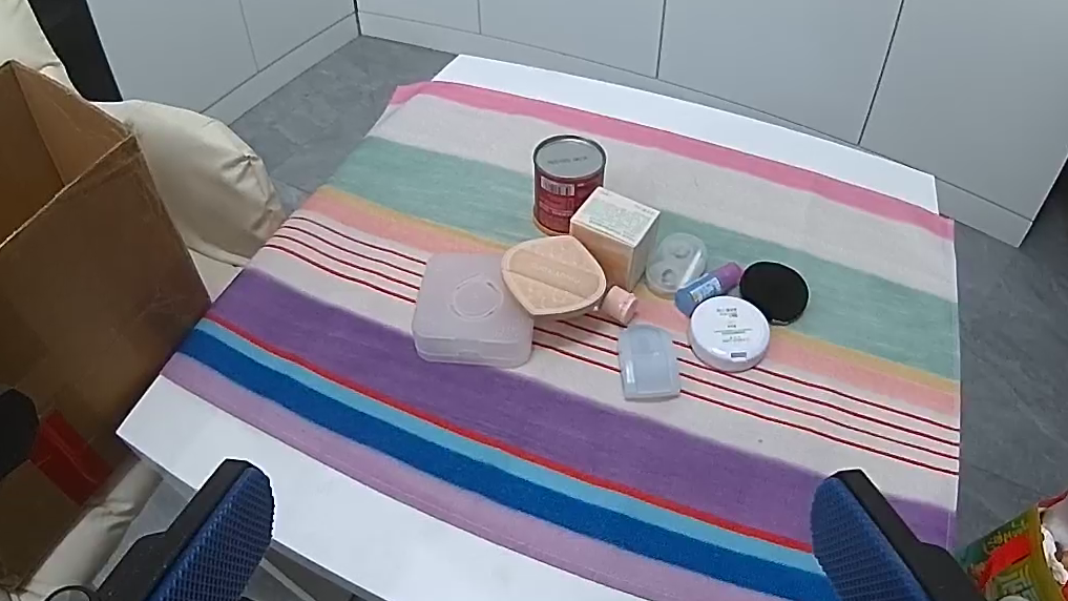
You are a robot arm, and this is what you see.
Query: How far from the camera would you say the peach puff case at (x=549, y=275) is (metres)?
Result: roughly 0.43m
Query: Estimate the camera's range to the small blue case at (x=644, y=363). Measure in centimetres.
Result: roughly 42cm
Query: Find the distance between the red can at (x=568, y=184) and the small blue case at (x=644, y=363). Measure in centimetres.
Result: roughly 15cm
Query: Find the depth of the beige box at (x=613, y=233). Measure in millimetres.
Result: roughly 443mm
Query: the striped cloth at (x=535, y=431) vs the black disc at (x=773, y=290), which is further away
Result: the black disc
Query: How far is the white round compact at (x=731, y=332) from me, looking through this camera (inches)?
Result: roughly 17in
